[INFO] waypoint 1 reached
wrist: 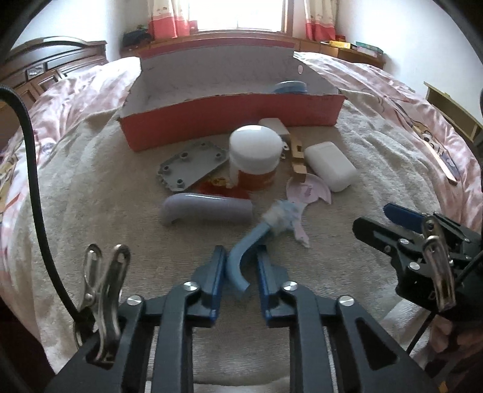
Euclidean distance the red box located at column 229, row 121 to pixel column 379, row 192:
18.5 cm
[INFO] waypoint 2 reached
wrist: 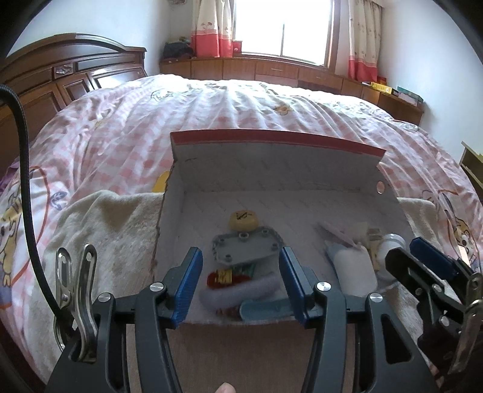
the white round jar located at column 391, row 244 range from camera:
15.9 cm
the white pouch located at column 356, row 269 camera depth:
14.8 cm
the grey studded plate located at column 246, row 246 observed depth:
17.5 cm
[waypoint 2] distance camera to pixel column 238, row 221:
19.2 cm
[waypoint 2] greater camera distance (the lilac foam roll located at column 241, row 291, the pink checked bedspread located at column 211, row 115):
the pink checked bedspread
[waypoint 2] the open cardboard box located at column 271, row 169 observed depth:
22.2 cm
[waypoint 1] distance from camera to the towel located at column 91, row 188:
15.4 cm
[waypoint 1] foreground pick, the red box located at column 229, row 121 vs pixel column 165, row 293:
pixel column 165, row 293
